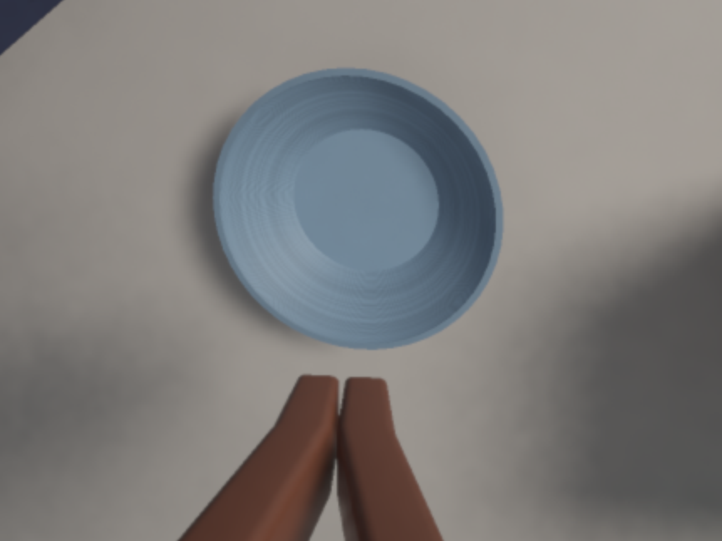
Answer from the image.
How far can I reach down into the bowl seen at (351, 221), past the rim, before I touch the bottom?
Approx. 2.2 cm.
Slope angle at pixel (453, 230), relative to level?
Approx. 41°.
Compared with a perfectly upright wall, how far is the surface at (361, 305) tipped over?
Approx. 47°.
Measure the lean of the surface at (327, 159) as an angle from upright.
Approx. 90°.
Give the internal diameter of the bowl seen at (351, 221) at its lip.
Approx. 10.5 cm.
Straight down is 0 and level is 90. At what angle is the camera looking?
Approx. 28°.
